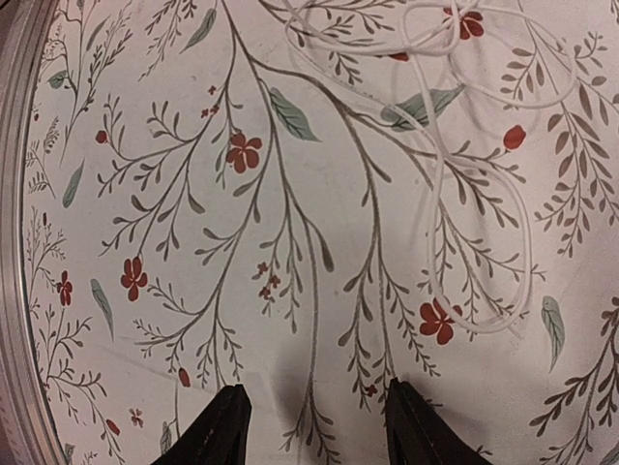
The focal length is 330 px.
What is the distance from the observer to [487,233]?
91mm

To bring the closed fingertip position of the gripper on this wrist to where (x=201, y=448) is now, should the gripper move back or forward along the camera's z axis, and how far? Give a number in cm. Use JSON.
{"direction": "back", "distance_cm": 3.3}

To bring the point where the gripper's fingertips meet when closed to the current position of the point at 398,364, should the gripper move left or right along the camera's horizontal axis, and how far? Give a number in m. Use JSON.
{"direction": "right", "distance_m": 0.026}

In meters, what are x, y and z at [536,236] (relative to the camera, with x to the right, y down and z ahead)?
(0.070, 0.002, 0.086)

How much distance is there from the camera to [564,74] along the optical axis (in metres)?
0.08

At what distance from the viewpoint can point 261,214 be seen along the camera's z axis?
11.3 cm

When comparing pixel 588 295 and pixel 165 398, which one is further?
pixel 165 398

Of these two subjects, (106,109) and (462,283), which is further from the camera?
(106,109)

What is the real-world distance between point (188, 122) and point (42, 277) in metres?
0.14

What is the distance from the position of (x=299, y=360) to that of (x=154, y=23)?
0.18m

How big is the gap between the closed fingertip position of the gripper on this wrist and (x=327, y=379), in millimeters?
10

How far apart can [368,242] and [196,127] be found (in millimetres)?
82

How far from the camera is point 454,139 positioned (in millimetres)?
95

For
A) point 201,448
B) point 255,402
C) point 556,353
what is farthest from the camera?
point 255,402

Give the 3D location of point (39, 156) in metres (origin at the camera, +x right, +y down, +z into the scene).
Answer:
(-0.184, -0.050, 0.167)

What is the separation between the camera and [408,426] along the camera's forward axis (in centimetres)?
7.4

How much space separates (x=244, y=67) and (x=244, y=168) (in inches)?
1.71

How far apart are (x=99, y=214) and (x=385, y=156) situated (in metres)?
0.14

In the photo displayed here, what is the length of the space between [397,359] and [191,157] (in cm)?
10.6

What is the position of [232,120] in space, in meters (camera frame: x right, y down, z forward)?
(-0.030, -0.042, 0.119)

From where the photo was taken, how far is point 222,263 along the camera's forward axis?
0.381ft

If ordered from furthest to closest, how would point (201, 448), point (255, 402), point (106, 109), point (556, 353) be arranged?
point (106, 109) → point (255, 402) → point (556, 353) → point (201, 448)

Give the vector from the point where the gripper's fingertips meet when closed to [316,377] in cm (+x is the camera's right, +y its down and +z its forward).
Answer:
(0.1, -0.3, 1.0)

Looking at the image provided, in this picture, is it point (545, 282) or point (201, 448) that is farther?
point (545, 282)

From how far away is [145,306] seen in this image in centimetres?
12.7

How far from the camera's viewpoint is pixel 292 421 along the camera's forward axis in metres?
0.10

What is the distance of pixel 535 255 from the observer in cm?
8.5
